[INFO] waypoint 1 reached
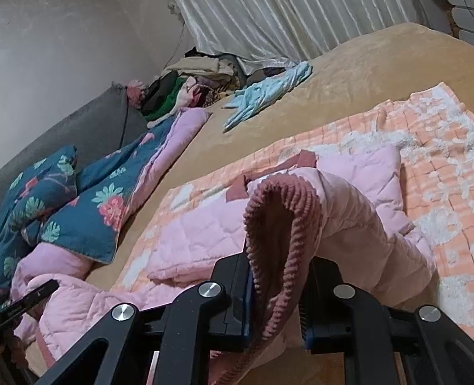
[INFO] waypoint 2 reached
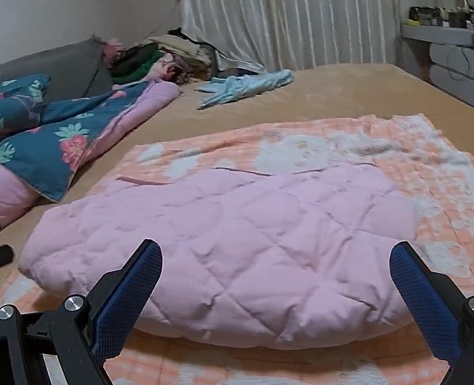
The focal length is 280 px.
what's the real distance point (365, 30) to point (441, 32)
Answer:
0.94 m
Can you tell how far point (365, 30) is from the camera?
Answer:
2.30 m
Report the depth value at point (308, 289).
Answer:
0.25 m
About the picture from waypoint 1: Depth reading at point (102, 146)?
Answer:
1.93 m
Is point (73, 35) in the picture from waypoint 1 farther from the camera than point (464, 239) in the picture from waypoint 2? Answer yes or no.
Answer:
Yes
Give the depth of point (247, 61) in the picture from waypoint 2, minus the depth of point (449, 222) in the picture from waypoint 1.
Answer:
2.34 m
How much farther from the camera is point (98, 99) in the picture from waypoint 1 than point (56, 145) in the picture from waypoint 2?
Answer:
1.31 m
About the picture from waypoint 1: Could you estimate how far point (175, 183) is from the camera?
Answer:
1.13 m
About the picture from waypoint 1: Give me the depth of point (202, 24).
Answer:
2.52 m
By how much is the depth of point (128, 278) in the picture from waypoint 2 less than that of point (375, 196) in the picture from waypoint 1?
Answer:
0.29 m
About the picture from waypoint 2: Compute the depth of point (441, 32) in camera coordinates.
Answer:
1.50 m
